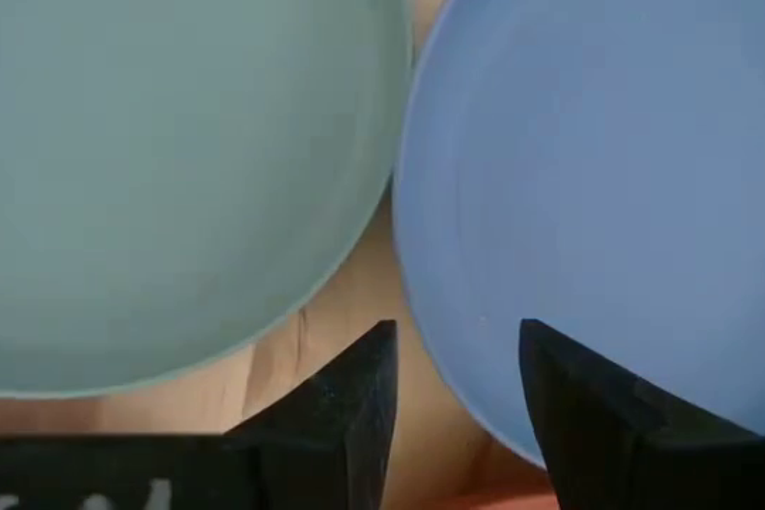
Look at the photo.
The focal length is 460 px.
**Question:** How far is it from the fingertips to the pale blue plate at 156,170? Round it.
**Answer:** The fingertips are 0.11 m from the pale blue plate at 156,170.

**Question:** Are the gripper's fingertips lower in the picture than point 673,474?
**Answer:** No.

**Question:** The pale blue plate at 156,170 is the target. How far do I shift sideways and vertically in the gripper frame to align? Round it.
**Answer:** The sideways and vertical offset from the gripper's axis to the pale blue plate at 156,170 is 0.09 m to the left and 0.03 m up.

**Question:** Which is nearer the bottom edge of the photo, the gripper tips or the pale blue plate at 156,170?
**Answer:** The gripper tips are nearer the bottom of the photo than the pale blue plate at 156,170.

